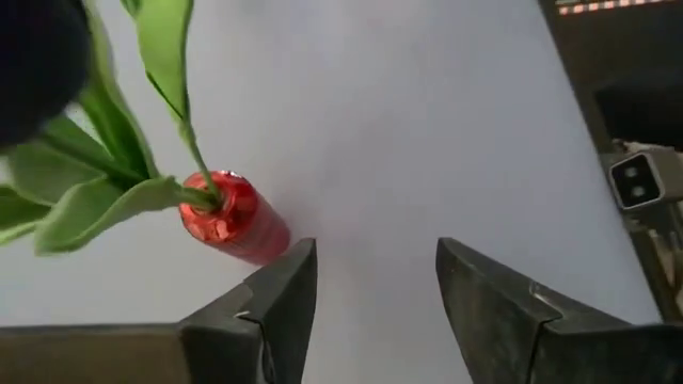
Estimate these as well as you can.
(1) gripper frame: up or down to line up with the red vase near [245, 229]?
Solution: down
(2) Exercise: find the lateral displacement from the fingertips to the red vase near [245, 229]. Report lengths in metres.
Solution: 0.075 to the left
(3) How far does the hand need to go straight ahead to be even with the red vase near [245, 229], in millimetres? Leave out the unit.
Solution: 106
